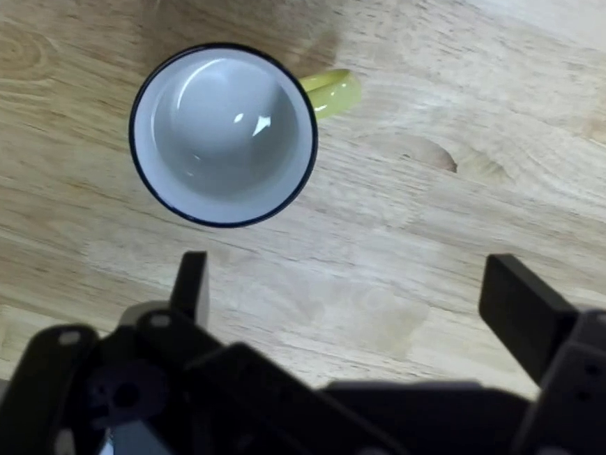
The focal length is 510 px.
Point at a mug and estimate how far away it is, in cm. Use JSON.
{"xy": [226, 112], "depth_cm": 33.7}
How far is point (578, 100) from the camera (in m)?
0.338
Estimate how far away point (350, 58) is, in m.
0.328
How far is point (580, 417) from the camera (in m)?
0.079
